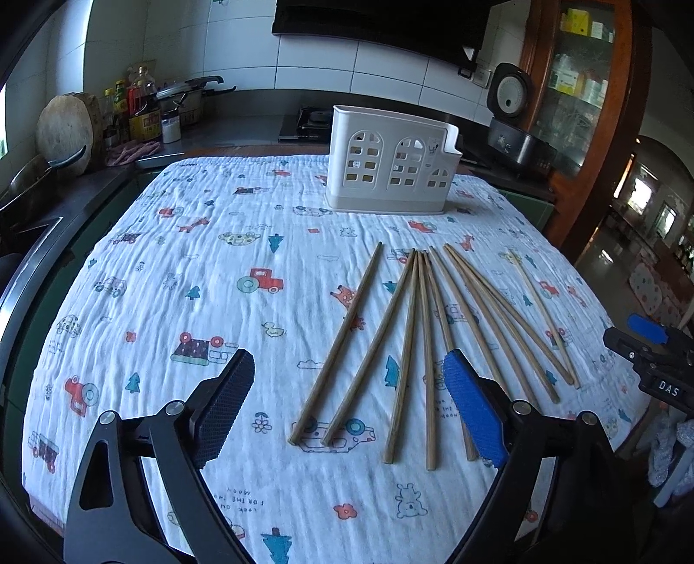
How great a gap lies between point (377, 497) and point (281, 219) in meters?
0.322

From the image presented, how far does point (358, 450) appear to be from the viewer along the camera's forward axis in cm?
15.4

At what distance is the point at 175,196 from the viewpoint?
0.362 meters

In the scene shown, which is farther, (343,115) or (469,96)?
(469,96)

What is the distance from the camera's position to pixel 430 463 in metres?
0.146

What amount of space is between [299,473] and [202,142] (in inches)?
32.29

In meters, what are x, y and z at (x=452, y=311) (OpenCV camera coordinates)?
(0.104, 0.032, 0.258)

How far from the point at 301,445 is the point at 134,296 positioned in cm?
21.8

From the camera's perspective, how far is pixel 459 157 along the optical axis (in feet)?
1.154

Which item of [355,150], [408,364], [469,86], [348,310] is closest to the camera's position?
[408,364]

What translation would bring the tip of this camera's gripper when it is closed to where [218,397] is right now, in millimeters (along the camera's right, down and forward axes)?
(-43, 4, -56)

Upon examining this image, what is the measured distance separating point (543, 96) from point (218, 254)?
153.6 centimetres

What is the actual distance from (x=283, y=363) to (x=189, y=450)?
0.465 ft

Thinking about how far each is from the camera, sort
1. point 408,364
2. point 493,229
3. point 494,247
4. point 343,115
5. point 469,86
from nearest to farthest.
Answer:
point 408,364 < point 343,115 < point 494,247 < point 493,229 < point 469,86

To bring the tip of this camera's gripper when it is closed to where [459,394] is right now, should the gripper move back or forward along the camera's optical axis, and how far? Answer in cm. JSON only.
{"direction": "back", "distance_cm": 3.7}

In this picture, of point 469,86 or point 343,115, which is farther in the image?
point 469,86

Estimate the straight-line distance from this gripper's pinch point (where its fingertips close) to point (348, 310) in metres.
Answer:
0.105

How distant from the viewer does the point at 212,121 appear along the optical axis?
84.5 cm

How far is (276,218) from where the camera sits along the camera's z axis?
339mm

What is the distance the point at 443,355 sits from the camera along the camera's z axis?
0.714 feet

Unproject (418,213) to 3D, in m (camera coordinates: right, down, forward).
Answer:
(0.106, -0.104, 0.399)

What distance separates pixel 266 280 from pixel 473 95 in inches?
54.87

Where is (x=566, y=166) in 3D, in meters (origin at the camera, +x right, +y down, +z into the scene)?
(0.984, -0.520, 0.836)

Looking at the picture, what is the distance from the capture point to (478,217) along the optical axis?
1.450 feet

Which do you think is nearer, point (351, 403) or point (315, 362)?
point (351, 403)

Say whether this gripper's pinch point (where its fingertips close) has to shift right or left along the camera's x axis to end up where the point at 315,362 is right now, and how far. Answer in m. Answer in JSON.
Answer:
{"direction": "left", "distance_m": 0.027}

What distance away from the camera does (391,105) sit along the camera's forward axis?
1.015m
